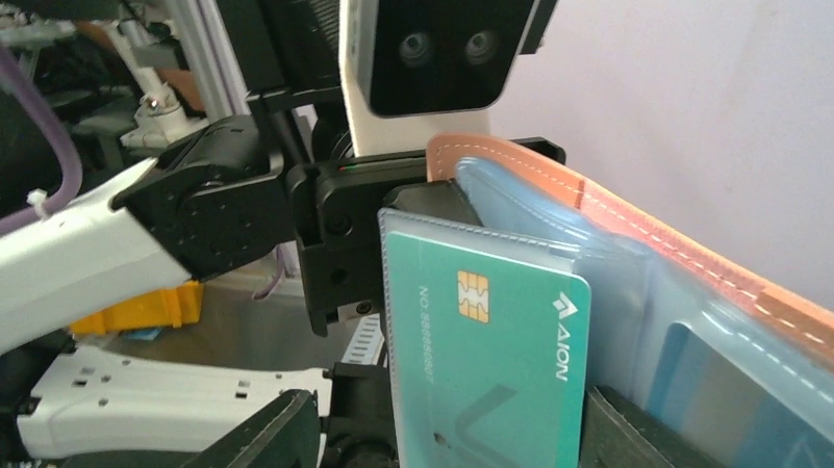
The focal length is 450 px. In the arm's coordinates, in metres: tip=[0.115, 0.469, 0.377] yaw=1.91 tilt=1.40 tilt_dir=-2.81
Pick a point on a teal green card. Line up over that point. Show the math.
Teal green card: at (484, 375)
Spot straight below the gripper: (454, 459)
Gap right in the image ≈ 0.007 m
Gap up in the image ≈ 0.006 m
Image right, in the arm's axes = (cos(yaw), sin(yaw)) = (cos(1.91), sin(1.91)) = (-0.333, 0.943)
Image up, in the arm's axes = (-sin(yaw), cos(yaw)) = (-0.943, -0.333)
Move = gap right * image right + gap up * image up = 0.007 * (-0.333, 0.943) + 0.006 * (-0.943, -0.333) = (-0.008, 0.005) m
Target = tip + move = (0.115, 0.469) + (-0.008, 0.005) = (0.107, 0.474) m
Length of the move = sqrt((-0.008)^2 + 0.005^2) = 0.009 m
Lined up already (within 0.02 m)? 0.009 < 0.02, so yes
